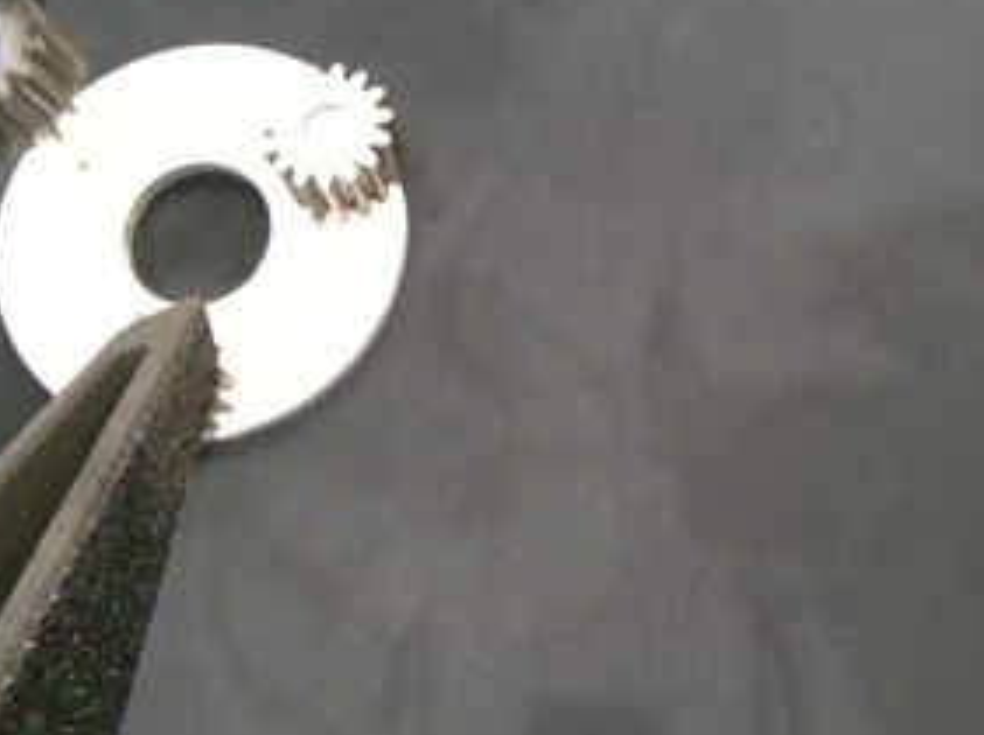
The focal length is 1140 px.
Q1. I'm curious how wide the gear at (x=330, y=152) is. Round it.
A1. 4 cm

Q2. Compute the norm of the vector from the gear at (x=330, y=152) to the white disc at (x=176, y=117). Round it.
A2. 7 cm

Q3. Let me know the depth of the gear at (x=330, y=152). Round it.
A3. 36 cm

Q4. Depth of the white disc from the viewer? Round it.
A4. 39 cm

